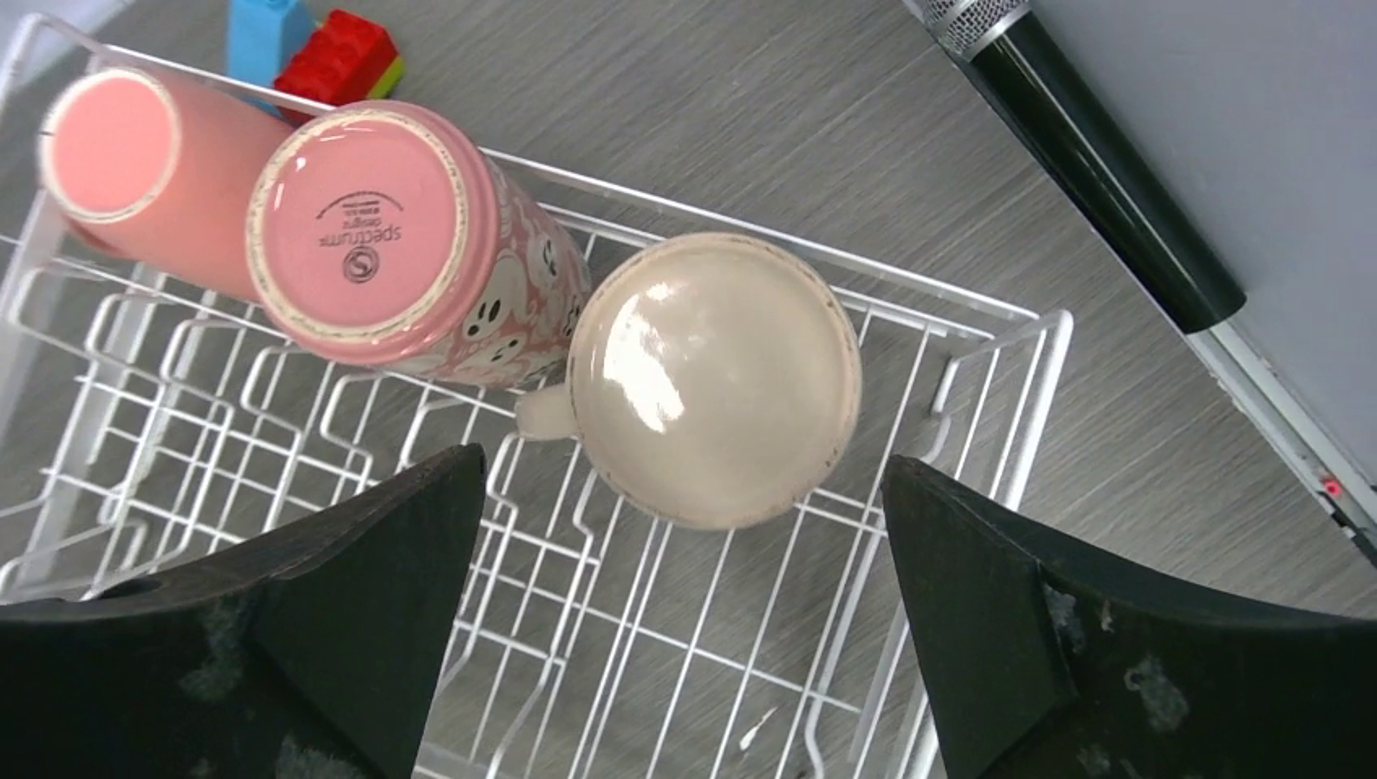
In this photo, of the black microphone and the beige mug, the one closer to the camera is the beige mug.
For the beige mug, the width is 7 centimetres.
